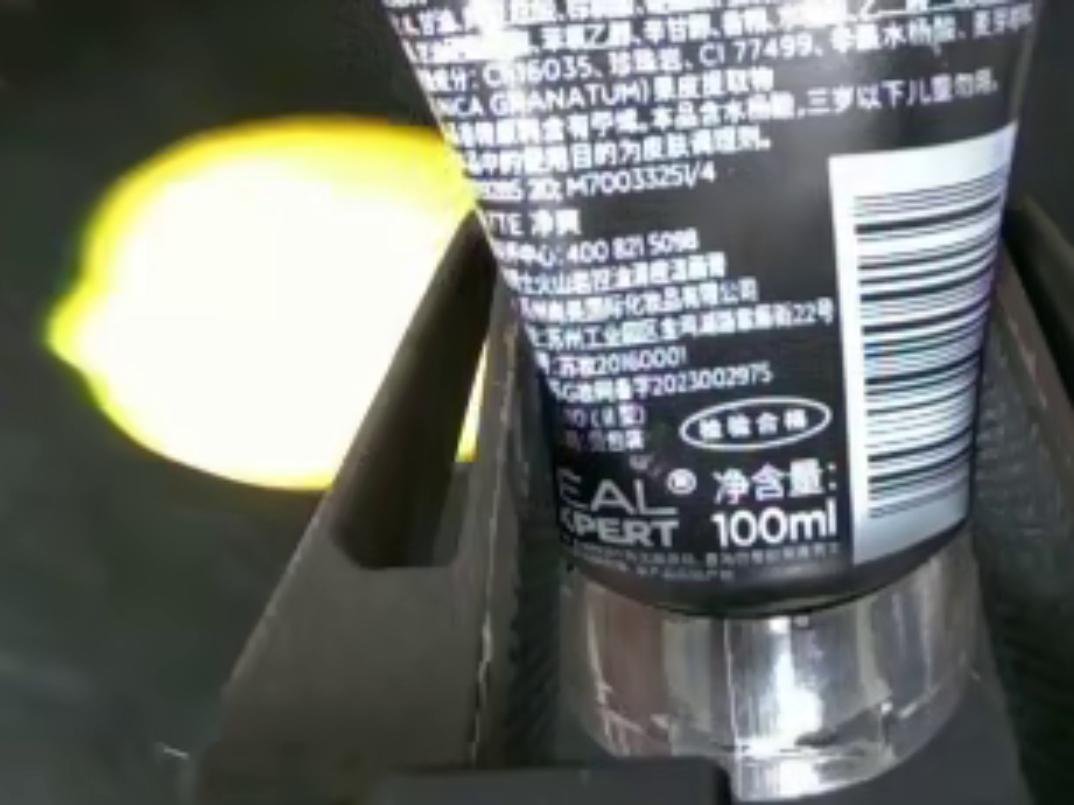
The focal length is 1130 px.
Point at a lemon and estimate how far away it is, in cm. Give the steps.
Pixel: (267, 309)
Edges: (158, 452), (324, 120)
Size in pixels = √((324 − 158)² + (452 − 120)²) = 371 px
Real size ≈ 6.3 cm
Distance = focal length × real size / size in pixels = 1130 × 6.3 / 371 = 19.2 cm
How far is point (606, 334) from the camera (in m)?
0.09
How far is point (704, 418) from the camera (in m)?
0.09
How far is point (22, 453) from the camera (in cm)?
24.1
